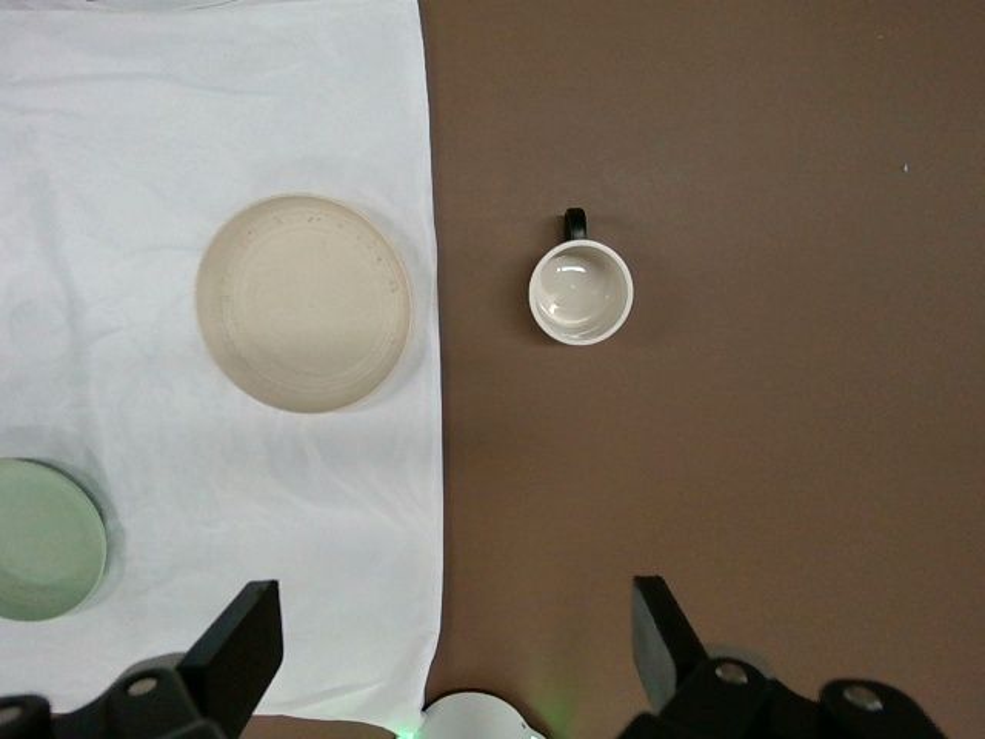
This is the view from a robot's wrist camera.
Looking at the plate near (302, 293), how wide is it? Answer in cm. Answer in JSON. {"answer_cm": 22}
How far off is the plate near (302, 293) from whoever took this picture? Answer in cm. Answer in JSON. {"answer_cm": 62}
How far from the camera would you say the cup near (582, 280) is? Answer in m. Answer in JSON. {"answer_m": 0.61}
